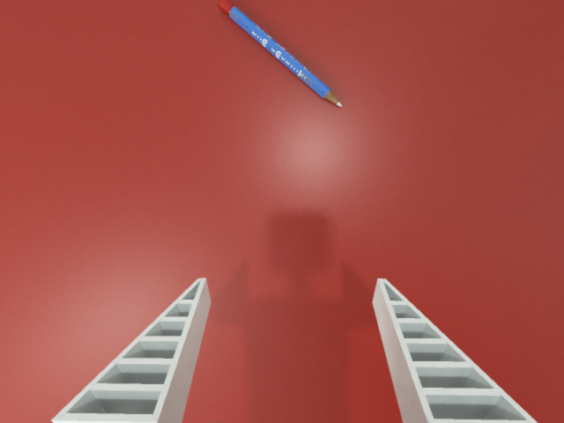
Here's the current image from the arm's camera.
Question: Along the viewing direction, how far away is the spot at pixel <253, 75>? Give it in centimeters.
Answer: Roughly 25.5 cm from the viewpoint.

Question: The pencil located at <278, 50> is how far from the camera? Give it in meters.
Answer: The pencil located at <278, 50> sits about 0.243 m away.

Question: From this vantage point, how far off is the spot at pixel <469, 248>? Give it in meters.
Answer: The camera is 0.252 m from the spot at pixel <469, 248>.

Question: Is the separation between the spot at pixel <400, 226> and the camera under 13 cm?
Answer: no

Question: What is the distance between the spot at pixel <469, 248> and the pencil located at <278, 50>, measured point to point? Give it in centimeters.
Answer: Looks like 22.3 cm.

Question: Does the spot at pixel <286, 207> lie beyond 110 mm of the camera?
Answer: yes

